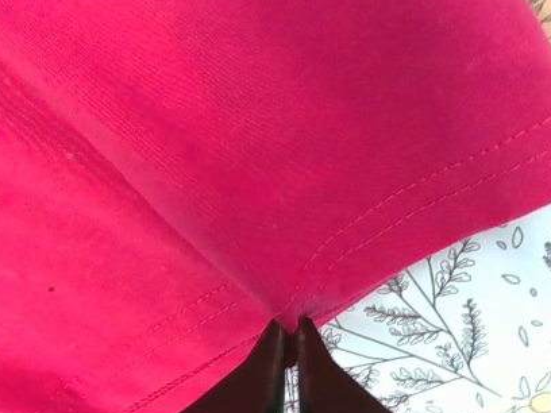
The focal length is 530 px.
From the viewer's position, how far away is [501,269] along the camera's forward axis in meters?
0.152

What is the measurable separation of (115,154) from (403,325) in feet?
0.325

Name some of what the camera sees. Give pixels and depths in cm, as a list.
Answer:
- stitched hem (430, 195): 13.6 cm

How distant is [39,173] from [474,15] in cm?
11.3

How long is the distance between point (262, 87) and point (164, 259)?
5.8 centimetres

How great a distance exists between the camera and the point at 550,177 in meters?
0.129

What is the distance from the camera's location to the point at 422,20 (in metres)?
0.117

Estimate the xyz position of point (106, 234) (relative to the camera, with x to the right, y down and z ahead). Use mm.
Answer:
(-48, 8, 151)

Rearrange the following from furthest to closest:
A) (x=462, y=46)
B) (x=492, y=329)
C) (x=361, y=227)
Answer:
(x=492, y=329)
(x=361, y=227)
(x=462, y=46)

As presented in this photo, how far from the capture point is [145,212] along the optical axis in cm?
14.6

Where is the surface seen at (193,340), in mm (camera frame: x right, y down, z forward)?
(-26, 43, 167)

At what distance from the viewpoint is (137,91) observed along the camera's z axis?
13.0 centimetres

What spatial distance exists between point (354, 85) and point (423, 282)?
0.211ft

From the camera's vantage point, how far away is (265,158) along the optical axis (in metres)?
0.136

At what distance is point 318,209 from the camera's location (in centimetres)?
14.1

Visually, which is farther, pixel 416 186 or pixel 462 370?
pixel 462 370

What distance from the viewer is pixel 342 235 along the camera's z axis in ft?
0.469

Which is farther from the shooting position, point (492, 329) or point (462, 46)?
point (492, 329)
